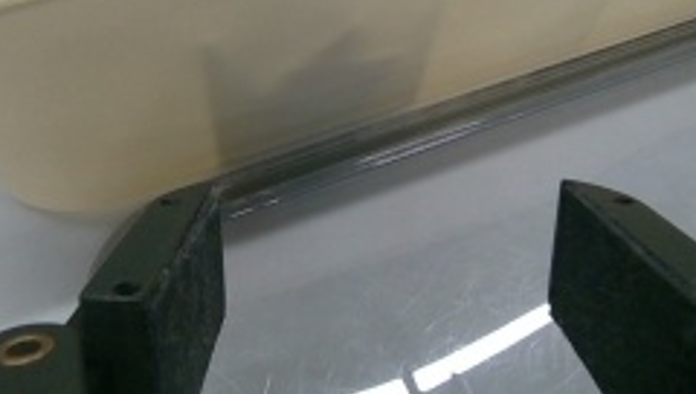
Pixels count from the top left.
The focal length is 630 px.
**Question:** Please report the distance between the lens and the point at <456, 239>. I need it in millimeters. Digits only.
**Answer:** 165

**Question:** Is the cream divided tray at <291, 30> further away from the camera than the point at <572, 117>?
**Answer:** Nope.

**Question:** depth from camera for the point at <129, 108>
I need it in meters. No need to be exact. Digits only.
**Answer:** 0.13

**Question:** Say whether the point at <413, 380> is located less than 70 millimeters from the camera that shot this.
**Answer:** Nope.

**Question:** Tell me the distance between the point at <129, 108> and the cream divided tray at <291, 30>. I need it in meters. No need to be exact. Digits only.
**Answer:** 0.04

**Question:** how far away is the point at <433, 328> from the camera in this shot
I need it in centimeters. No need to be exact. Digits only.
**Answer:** 15

